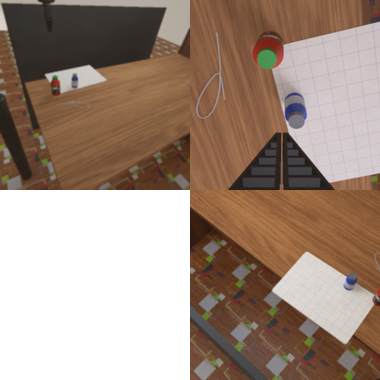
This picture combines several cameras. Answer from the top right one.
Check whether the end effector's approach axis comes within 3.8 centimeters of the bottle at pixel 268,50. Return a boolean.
true
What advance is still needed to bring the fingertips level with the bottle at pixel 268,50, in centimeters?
22.9 centimeters
